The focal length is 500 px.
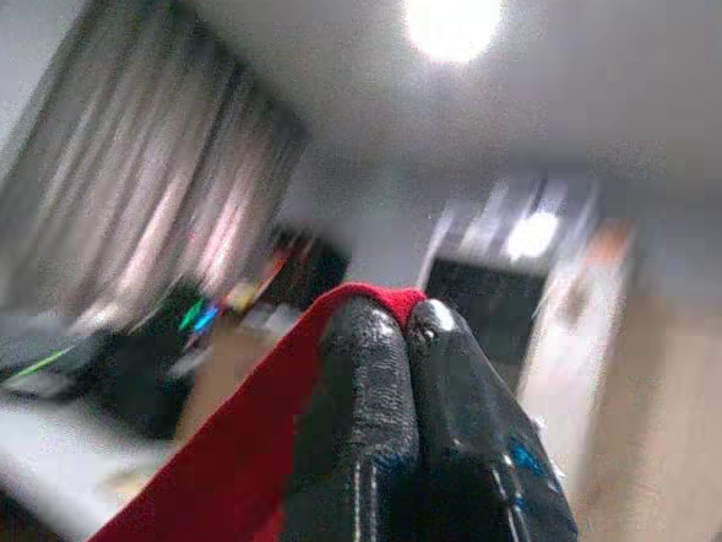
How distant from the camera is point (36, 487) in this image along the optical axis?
0.806 metres

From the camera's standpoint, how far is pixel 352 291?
0.092 metres

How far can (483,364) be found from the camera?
0.075 meters

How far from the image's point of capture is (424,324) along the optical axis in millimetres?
83

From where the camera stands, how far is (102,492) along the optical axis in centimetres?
85.1

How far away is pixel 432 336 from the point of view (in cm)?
7.9
